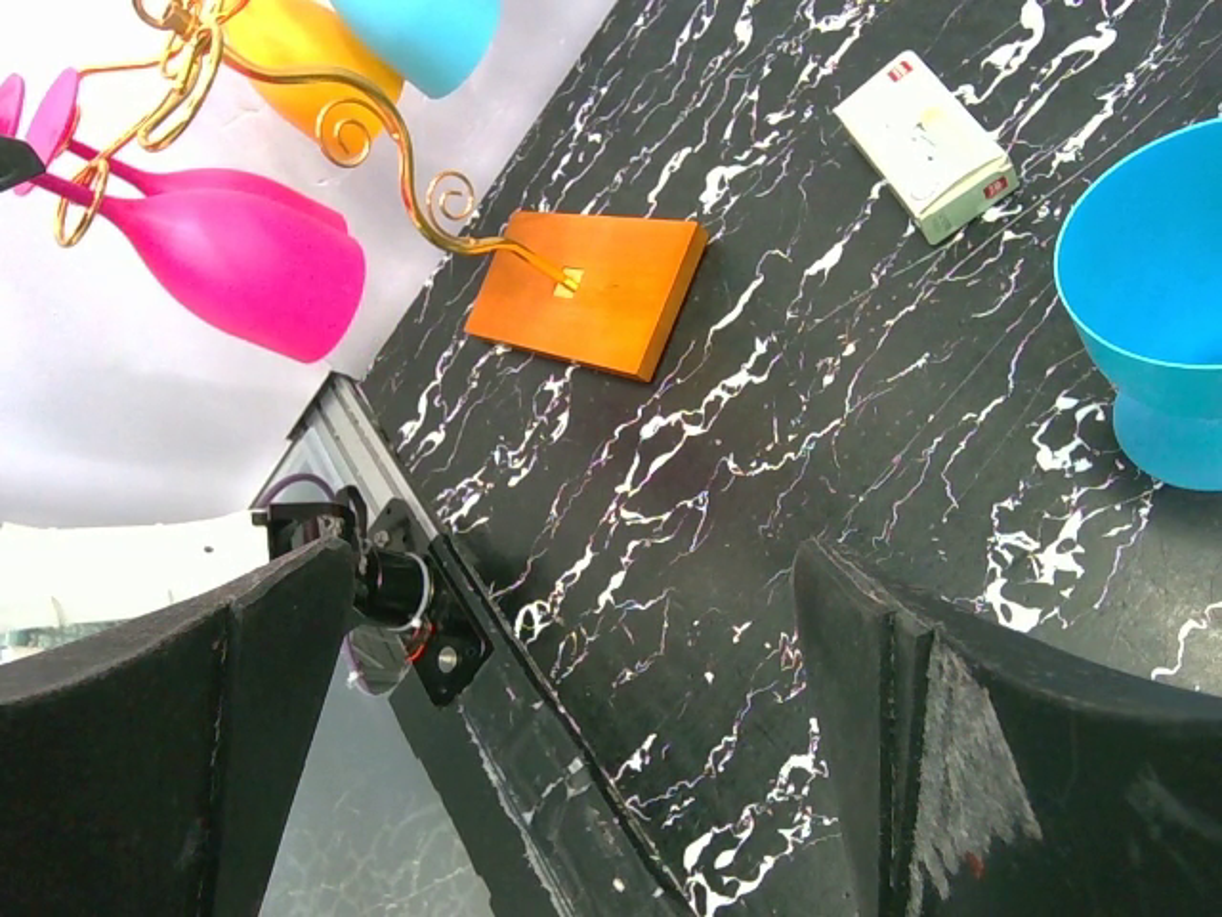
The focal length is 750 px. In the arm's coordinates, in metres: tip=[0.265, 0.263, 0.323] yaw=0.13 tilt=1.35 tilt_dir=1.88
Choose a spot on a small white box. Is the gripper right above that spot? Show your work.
Small white box: at (940, 161)
Going straight down, the gripper lands at: (956, 689)
Error right in the picture ≈ 0.054 m (measured in the arm's xy plane; from this camera angle, the point appears left of the landing spot)
Error up in the picture ≈ 0.277 m
Picture right, in the arm's axes = (cos(yaw), sin(yaw)) = (cos(0.13), sin(0.13)) = (0.992, 0.130)
Picture up, in the arm's axes = (-sin(yaw), cos(yaw)) = (-0.130, 0.992)
Move = error right × picture right + error up × picture up = 0.054 × (0.992, 0.130) + 0.277 × (-0.130, 0.992) = (0.018, 0.282) m
Target = tip + move = (0.265, 0.263) + (0.018, 0.282) = (0.283, 0.545) m
Distance to move = √(0.018² + 0.282²) = 0.283 m
Lined up (within 0.02 m)? 0.283 ≥ 0.02, so no
